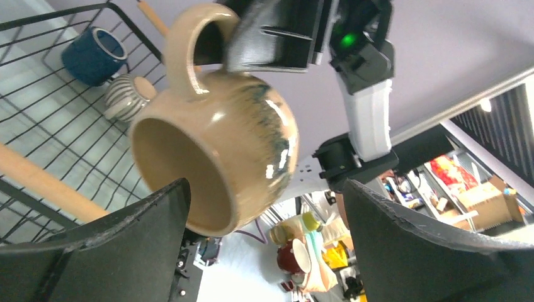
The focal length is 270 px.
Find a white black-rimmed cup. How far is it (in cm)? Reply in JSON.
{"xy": [130, 92], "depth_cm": 53.5}
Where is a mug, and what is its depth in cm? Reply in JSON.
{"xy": [95, 55], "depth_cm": 50.6}
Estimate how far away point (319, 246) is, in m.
1.008
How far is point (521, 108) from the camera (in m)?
2.987
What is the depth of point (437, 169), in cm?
389.6
